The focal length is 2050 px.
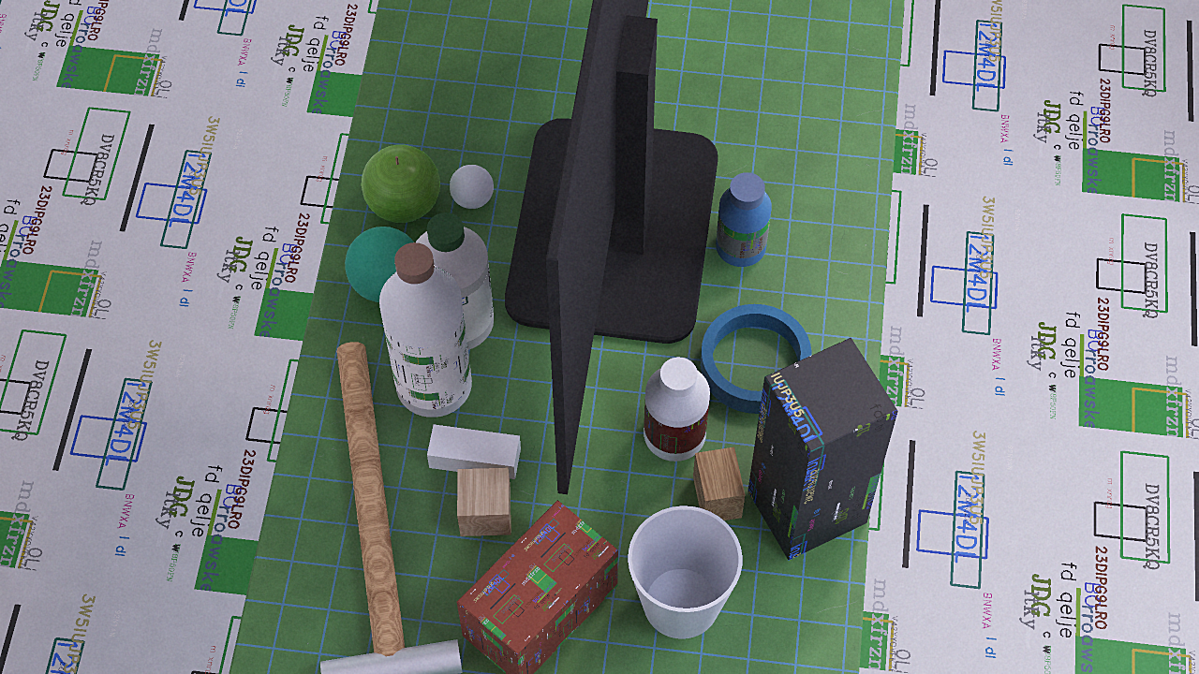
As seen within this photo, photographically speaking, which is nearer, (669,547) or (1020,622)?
(669,547)

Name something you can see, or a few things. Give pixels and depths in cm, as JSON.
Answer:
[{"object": "box", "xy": [820, 447], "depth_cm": 151.0}]

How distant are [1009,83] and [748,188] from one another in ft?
4.377

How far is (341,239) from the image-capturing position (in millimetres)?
1842

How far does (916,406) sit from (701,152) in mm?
950

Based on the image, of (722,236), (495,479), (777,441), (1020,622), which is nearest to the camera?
(777,441)

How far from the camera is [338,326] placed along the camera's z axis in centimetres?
179.9

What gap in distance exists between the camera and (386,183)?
180.0 centimetres

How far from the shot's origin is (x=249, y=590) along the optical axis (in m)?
1.680

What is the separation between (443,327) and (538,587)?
220 mm

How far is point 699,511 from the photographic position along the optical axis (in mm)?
1610

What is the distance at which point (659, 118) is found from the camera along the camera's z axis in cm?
190.5

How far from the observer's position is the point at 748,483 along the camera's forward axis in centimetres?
172.5

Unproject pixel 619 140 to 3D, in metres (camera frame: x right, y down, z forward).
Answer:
(0.016, -0.160, 1.670)

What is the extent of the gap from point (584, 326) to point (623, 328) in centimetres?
19.2

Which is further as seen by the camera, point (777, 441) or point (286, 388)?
point (286, 388)

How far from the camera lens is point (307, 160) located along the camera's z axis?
2918mm

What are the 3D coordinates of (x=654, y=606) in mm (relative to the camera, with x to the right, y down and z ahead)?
(42, 208, 1583)
